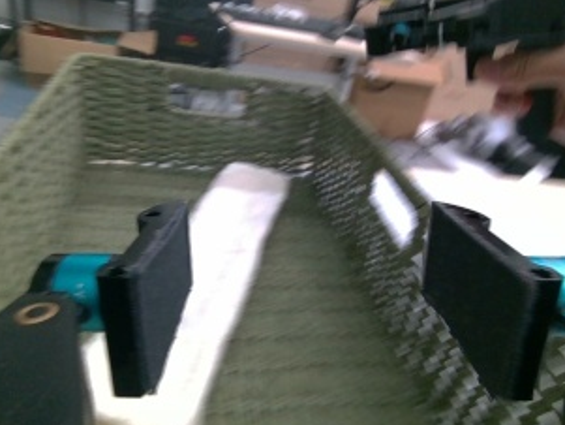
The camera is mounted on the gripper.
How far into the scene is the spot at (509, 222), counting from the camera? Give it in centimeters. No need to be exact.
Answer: 54
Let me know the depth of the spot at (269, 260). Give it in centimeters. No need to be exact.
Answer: 36
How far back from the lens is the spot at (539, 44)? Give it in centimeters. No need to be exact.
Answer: 25
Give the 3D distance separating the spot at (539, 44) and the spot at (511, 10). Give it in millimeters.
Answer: 29
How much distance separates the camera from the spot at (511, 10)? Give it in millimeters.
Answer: 242
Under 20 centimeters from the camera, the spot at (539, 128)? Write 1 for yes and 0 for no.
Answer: 0
